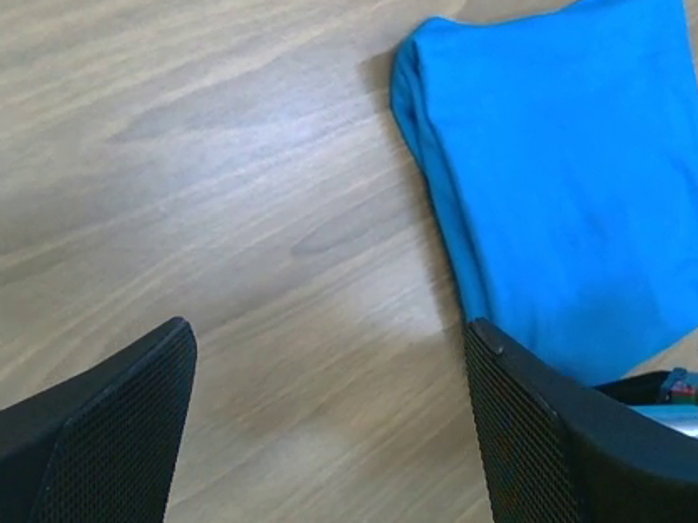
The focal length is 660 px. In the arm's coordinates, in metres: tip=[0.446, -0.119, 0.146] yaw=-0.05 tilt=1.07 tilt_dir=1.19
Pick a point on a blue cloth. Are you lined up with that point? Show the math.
Blue cloth: at (555, 126)
Spot straight below the gripper: (172, 317)
Error right in the picture ≈ 0.199 m
Error up in the picture ≈ 0.101 m
Picture right, in the arm's axes = (cos(yaw), sin(yaw)) = (cos(-0.05), sin(-0.05)) = (0.999, -0.050)
Picture up, in the arm's axes = (-sin(yaw), cos(yaw)) = (0.050, 0.999)
Move = error right * picture right + error up * picture up = 0.199 * (0.999, -0.050) + 0.101 * (0.050, 0.999) = (0.204, 0.091) m
Goal = tip + move = (0.446, -0.119) + (0.204, 0.091) = (0.650, -0.028) m
Length of the move = sqrt(0.204^2 + 0.091^2) = 0.223 m
Lined up (within 0.02 m)? 0.223 >= 0.02, so no
